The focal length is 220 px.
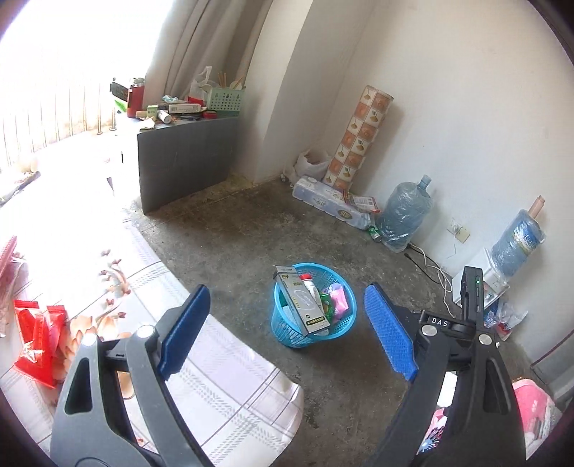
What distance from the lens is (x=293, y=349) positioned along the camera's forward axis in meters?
0.667

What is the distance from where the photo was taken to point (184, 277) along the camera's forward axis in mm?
742

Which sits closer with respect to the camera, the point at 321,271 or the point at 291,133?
the point at 321,271

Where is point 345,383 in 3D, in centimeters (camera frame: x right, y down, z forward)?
(19.6, 53.4, 60.6)

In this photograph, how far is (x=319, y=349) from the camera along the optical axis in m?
0.689

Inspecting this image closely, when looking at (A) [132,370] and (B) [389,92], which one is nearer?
(A) [132,370]

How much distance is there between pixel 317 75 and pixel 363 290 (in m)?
1.199

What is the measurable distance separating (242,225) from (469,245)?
1.480 metres

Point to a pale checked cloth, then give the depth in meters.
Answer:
[222,391], 0.160 meters

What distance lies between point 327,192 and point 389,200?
0.397 metres

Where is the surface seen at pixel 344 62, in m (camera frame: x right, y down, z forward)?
(0.372, -1.107, 1.128)

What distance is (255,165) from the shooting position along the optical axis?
123.6 centimetres

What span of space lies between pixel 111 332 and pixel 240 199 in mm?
1064

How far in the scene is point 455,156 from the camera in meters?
1.038

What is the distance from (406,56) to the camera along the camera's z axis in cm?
92.4

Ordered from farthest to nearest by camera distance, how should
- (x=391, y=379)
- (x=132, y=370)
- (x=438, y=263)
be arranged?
(x=438, y=263) → (x=391, y=379) → (x=132, y=370)

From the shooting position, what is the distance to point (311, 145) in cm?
152.3

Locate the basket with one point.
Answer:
(293, 337)

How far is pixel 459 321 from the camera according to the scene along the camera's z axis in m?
0.192
